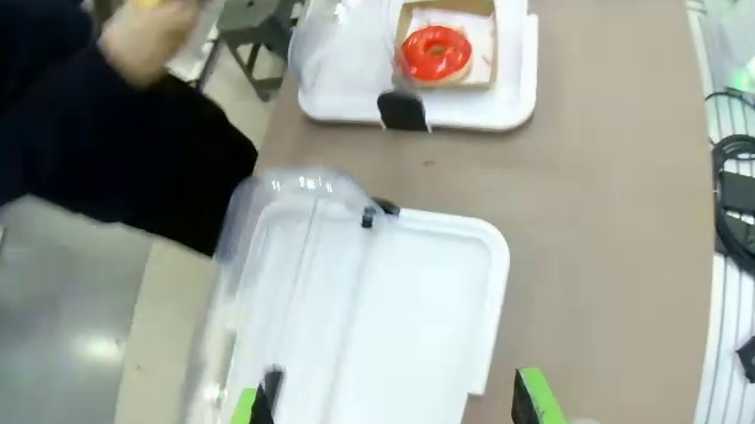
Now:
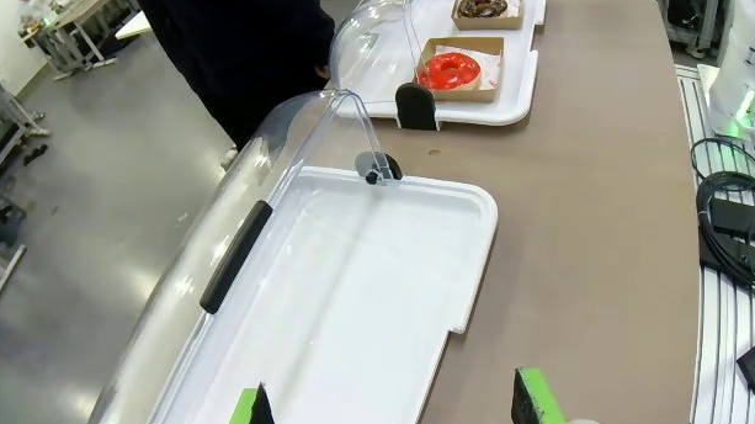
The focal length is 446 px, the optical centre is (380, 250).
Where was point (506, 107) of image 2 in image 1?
[507, 103]
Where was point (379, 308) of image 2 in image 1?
[395, 366]
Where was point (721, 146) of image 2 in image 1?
[731, 101]
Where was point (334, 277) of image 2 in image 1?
[343, 333]
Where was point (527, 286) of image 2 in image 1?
[541, 332]
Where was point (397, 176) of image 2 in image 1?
[393, 212]
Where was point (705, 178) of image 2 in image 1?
[715, 144]
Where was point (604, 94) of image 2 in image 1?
[615, 70]
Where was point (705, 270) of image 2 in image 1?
[712, 256]
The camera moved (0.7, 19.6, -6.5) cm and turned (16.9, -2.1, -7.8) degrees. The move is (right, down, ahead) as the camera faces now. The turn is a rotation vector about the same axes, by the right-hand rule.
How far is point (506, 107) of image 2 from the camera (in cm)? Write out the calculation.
Match in image 1: (507, 103)
Lens distortion: too large to triangulate
Depth ≈ 58.8 cm
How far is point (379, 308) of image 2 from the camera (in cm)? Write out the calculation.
Match in image 1: (395, 366)
Lens distortion: small
With the camera's turn undone = (395, 366) rotated by (-16.9, 2.1, 7.8) degrees = (387, 525)
Disparity in y = 525 - 308 = 217 px
Pixels from centre = 525 - 250 = 275 px
Depth = (focal length · move down - pixels from centre · move ahead) / disparity = (446 · 19.6 - 275 · (-6.5)) / 217 = (8741.6 - (-1787.5)) / 217 = 10529.1 / 217 = 48.5 cm
